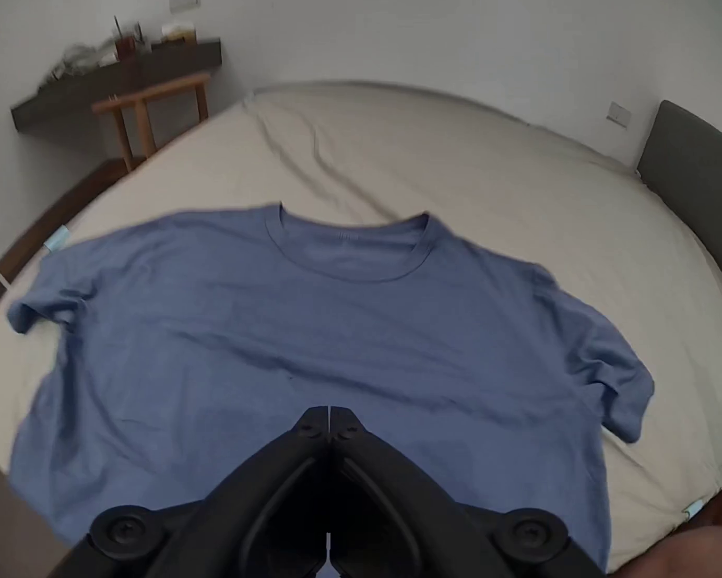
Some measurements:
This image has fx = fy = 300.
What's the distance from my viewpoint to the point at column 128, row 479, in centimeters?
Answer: 13.4 centimeters
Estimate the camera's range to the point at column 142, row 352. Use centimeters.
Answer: 20.3 centimeters
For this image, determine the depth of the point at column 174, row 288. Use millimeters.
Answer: 254 millimeters
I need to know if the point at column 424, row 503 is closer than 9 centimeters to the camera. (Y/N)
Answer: Y
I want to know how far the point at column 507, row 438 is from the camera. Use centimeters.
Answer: 19.6 centimeters
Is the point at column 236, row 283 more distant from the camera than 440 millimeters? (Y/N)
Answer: N
